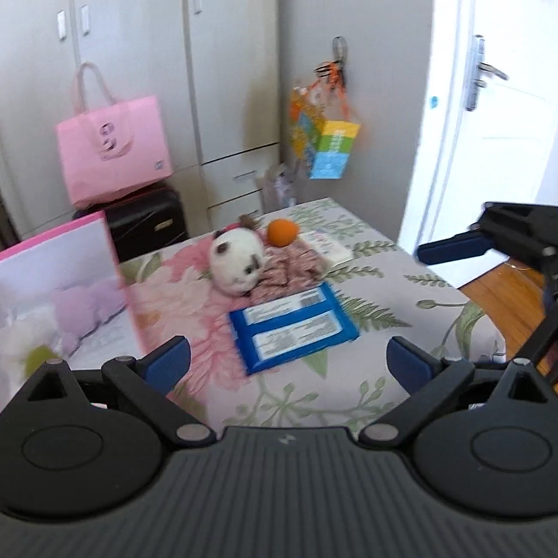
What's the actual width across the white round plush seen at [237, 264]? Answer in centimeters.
Roughly 7.2 cm.
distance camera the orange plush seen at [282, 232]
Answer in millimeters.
Roughly 464 mm.
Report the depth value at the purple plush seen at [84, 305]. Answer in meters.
Roughly 0.335 m.
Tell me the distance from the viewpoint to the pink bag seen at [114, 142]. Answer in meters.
Roughly 0.762 m.
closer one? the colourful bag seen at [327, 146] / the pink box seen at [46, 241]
The pink box.
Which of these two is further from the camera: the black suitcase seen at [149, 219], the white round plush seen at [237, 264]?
The black suitcase.
